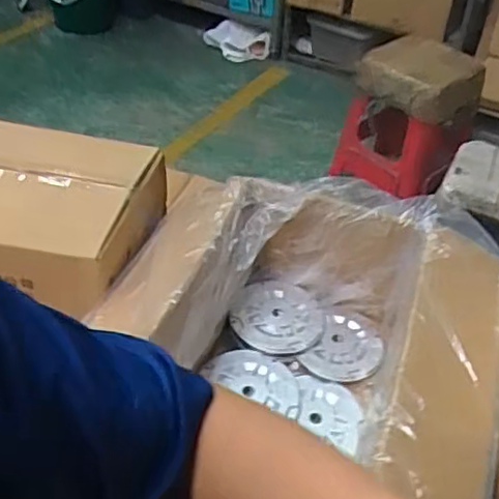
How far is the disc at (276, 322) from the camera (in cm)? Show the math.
Endpoints: (228, 317), (324, 317)
Real size ~ 14.3 cm
Size in pixels = 324 - 228 = 96 px
Focal length ~ 660 px
Depth = focal length * real size / size in pixels = 660 * 14.3 / 96 = 98.3 cm
